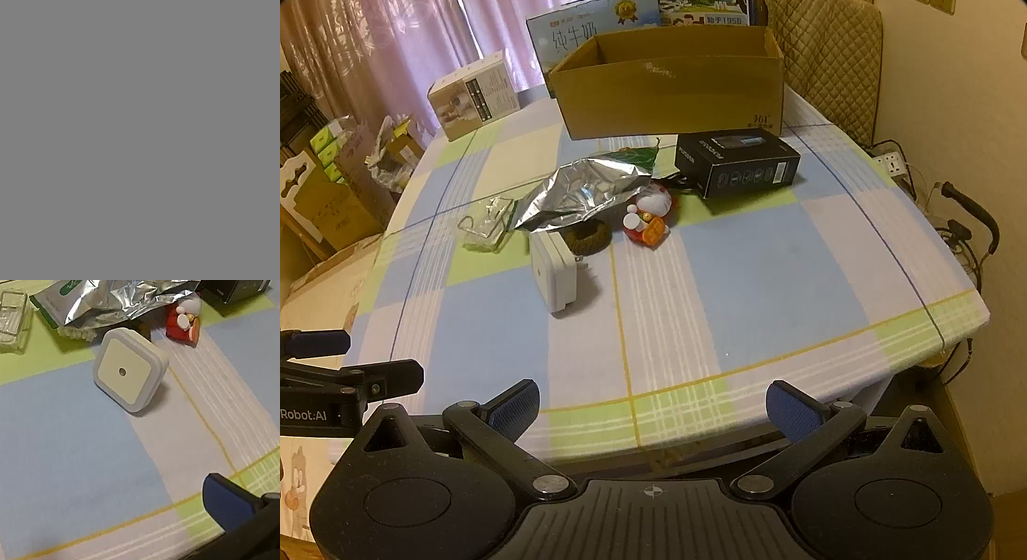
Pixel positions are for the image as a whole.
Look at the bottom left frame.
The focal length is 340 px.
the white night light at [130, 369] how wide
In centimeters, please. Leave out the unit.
6.9

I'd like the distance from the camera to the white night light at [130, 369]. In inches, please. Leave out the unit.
12.3

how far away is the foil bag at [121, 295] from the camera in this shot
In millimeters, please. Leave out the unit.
366

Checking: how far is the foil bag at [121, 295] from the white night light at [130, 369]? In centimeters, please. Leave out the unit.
10.3

